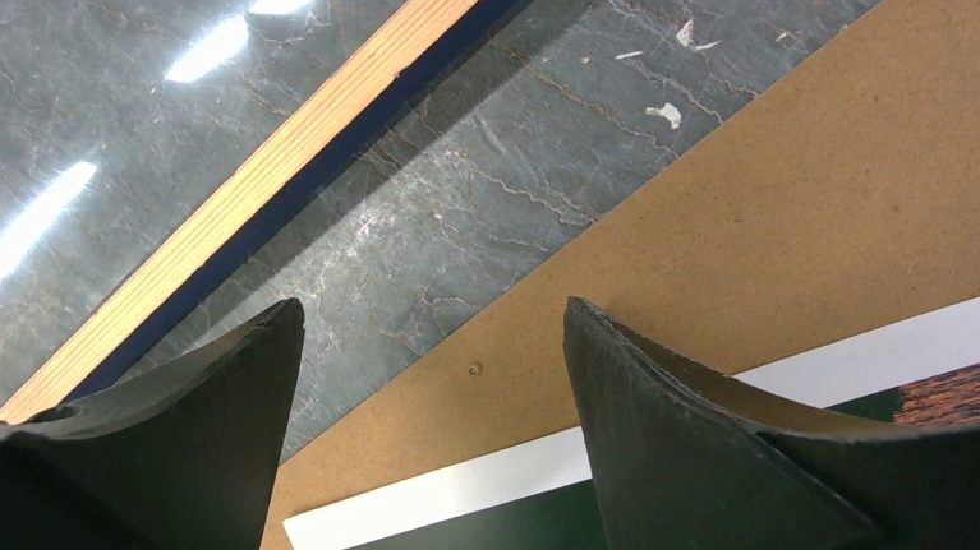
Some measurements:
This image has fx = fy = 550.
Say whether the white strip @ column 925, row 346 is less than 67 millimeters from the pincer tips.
No
